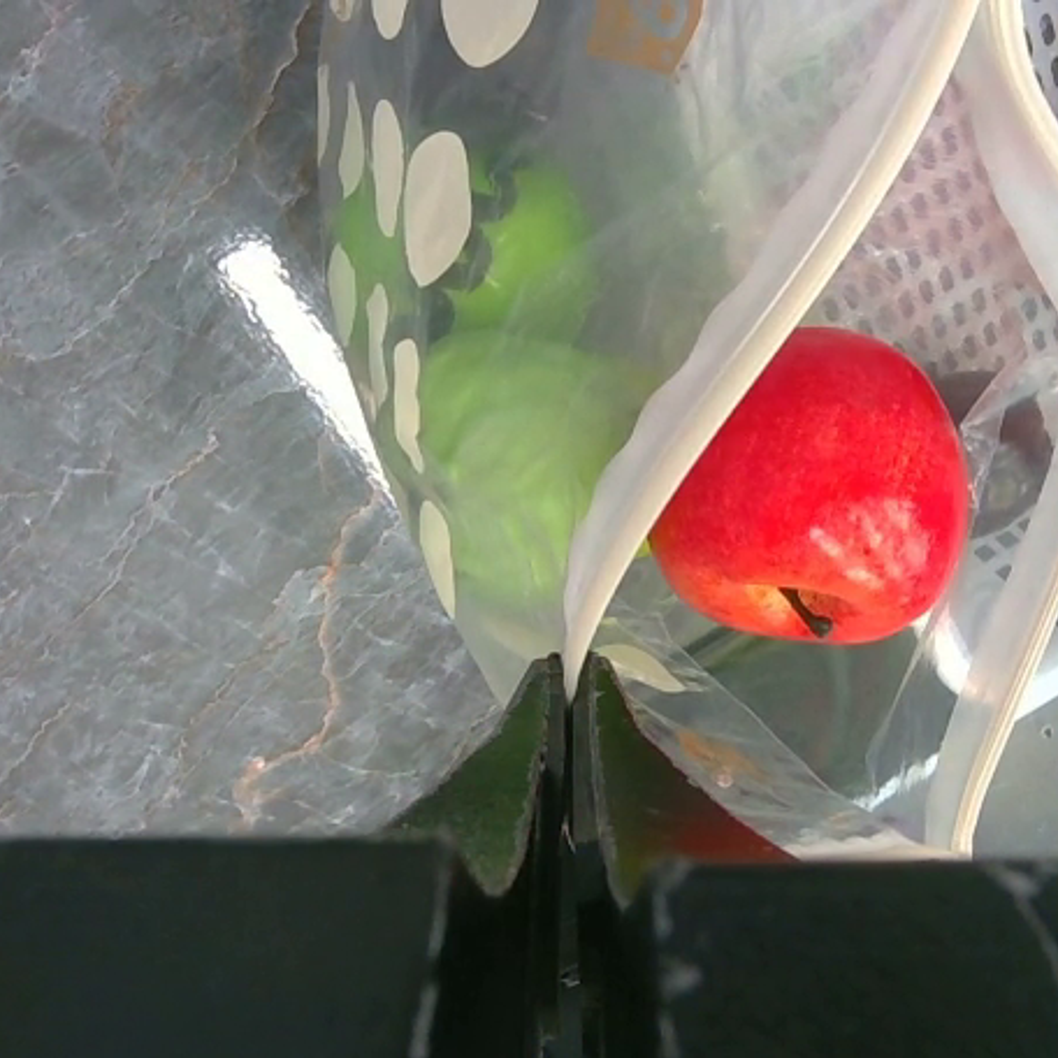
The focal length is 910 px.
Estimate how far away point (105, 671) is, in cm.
36.3
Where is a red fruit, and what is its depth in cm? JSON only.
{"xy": [813, 523], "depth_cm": 19.7}
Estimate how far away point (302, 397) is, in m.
0.336
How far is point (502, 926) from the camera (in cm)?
4.4
